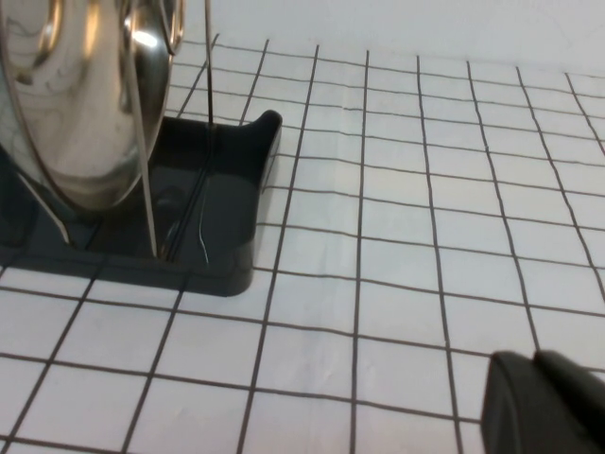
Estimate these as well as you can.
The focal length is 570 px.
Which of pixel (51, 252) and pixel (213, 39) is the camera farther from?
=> pixel (213, 39)
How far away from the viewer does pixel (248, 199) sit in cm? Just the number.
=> 37.8
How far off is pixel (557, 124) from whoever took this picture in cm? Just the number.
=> 49.4
